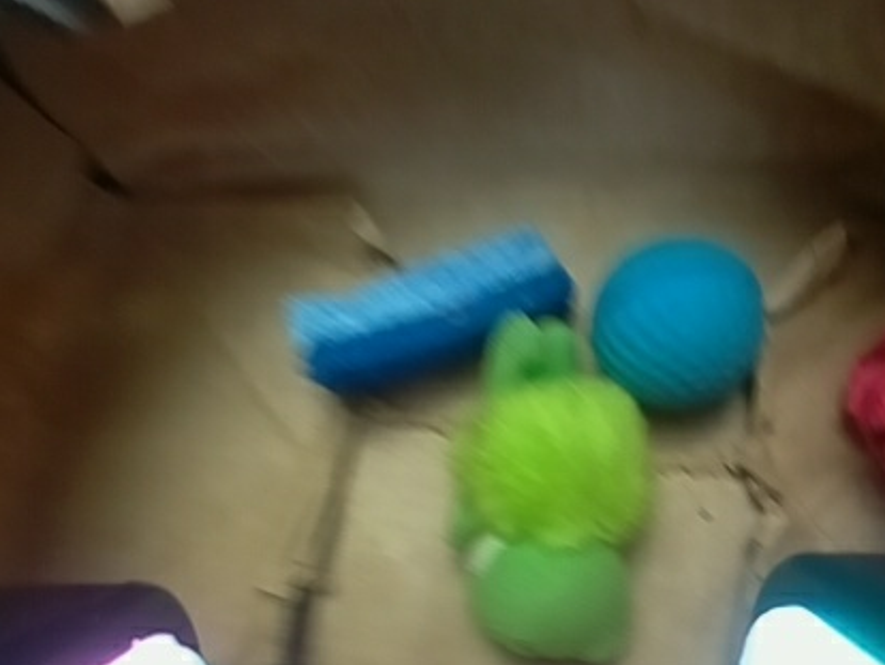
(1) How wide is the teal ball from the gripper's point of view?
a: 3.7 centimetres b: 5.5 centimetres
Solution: a
